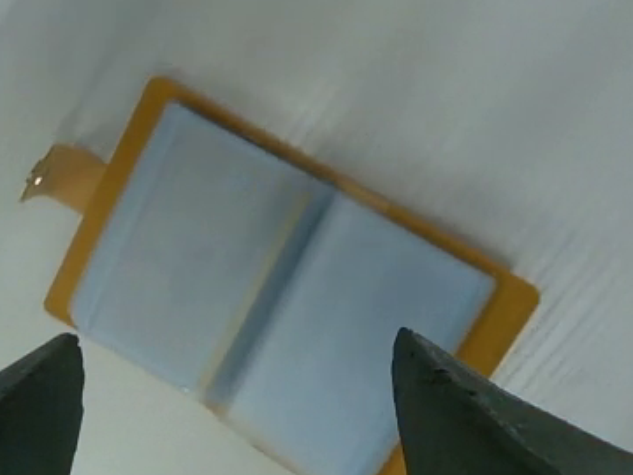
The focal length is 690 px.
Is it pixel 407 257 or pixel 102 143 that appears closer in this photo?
pixel 407 257

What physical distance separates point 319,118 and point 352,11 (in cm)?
3.9

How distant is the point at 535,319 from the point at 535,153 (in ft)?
0.192

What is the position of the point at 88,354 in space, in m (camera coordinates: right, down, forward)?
(-0.093, 0.047, 0.272)

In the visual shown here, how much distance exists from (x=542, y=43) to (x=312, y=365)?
0.136m

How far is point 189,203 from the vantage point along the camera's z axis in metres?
0.248

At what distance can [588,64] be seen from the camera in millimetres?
239

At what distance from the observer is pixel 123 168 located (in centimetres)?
25.6

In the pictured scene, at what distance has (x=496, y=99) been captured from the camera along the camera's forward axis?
244mm

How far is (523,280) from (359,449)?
81 millimetres

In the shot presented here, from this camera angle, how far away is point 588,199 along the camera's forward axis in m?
0.245

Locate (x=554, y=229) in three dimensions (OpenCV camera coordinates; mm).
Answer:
(82, -3, 248)

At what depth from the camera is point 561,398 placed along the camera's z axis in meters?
0.255

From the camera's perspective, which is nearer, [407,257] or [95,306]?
[407,257]

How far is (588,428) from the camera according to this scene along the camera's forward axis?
25.6cm

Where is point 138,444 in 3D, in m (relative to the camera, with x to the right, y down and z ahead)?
(-0.073, 0.085, 0.275)

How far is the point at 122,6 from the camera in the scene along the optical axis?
0.826 feet

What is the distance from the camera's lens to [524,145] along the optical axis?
9.64 inches

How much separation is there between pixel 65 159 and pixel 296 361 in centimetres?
11.7

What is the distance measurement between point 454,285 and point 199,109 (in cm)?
11.1
